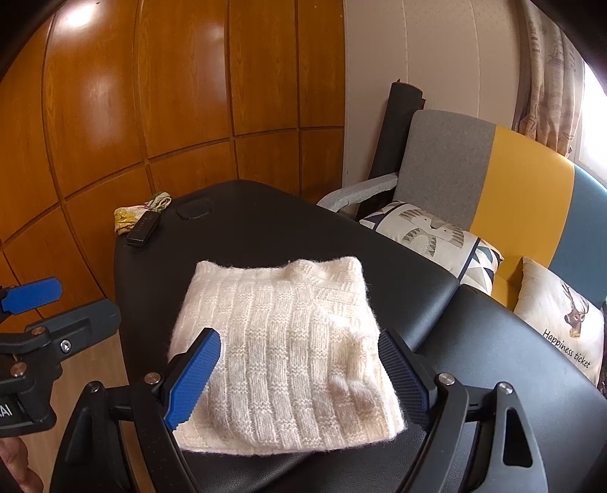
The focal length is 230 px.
How far is the point at (x=463, y=192) from me, looking through this camera in inches? Reply in plain English. It's about 27.8 inches away.
closer to camera: the black padded vinyl table at (x=266, y=231) or the point at (x=298, y=68)? Reply in plain English. The black padded vinyl table at (x=266, y=231), I think.
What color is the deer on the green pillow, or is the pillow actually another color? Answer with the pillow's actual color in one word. White
Am I right that the point at (x=290, y=146) is closer to the camera than the point at (x=469, y=288), or not? Yes or no? No
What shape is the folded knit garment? It is folded into a roughly square shape.
Guess how far the point at (x=329, y=203) is from the lens. Answer in inches. Reply in plain English. 28.3 inches or so.
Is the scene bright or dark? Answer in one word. Bright
